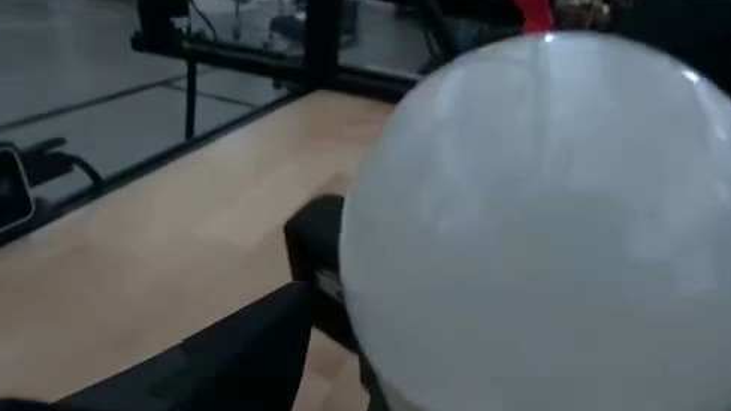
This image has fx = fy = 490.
Query: Figure out whether the point at (156,345) or the point at (53,0) is nearer the camera.
Result: point at (156,345)
Query: Tell me: the point at (33,301) or the point at (112,82), which is nearer the camera?
Result: point at (33,301)
Query: depth from camera for the point at (338,348)
Answer in inches. Round it.
Result: 9
Query: Find out if the point at (610,314) is farther than 3 in from the camera
Yes or no?
Result: No
Query: how far away is the point at (112,82) from the point at (338,348)
Answer in inches. Round it.
Result: 138
Query: is the camera less than 20 in away from the point at (150,342)
Yes or no?
Result: Yes
Query: Not the pixel distance, the real one: how far is the point at (150,342) from the point at (53,0)? Answer in inches. Round it.
Result: 223
